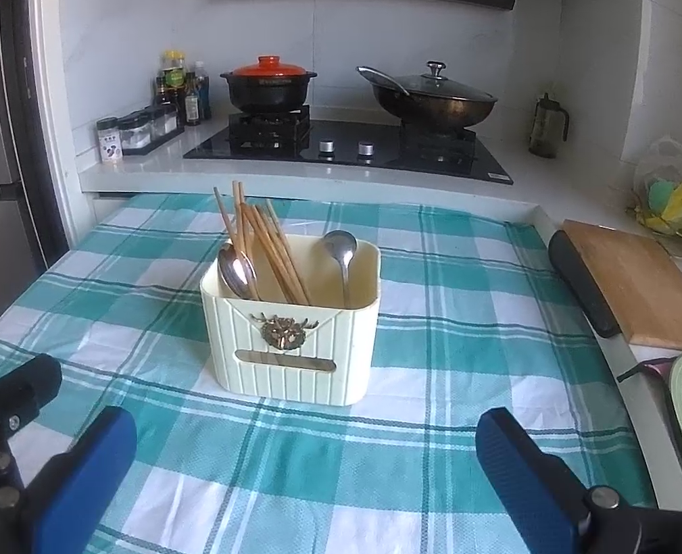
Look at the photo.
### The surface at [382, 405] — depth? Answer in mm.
about 411 mm

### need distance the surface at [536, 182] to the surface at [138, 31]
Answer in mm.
about 1142 mm

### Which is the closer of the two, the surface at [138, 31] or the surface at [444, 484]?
the surface at [444, 484]

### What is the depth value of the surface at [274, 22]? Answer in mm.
about 1118 mm

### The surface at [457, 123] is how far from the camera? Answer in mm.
about 901 mm

